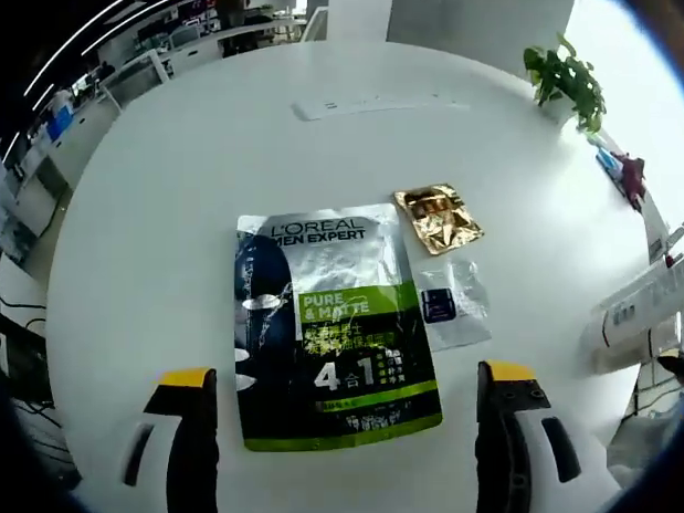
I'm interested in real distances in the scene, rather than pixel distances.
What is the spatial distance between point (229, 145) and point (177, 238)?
12.0 cm

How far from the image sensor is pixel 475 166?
218mm

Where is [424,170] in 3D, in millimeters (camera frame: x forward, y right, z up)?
(205, 79, 83)

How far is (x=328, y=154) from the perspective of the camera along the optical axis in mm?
207

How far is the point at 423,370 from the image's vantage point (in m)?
0.122

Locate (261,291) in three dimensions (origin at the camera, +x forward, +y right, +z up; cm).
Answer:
(14.0, -5.1, -2.2)

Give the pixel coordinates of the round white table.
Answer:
[154, 192]

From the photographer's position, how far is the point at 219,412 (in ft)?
0.342

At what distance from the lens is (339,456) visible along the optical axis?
0.098m

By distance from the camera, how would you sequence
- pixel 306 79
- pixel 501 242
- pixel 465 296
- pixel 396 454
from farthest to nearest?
pixel 306 79, pixel 501 242, pixel 465 296, pixel 396 454

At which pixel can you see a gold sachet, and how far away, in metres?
(435,217), 0.176 metres

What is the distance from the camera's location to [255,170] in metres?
0.194

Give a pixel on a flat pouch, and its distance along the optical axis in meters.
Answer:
(330, 326), 0.132 meters

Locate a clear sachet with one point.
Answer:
(452, 304)

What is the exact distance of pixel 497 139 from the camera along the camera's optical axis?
0.263 metres

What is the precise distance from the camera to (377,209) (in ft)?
0.581

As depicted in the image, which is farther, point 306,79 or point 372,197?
point 306,79

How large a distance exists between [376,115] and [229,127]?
0.183 meters

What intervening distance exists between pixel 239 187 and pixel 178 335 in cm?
13.0

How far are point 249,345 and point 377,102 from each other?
32.2 cm

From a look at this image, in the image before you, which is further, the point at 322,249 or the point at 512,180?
the point at 512,180
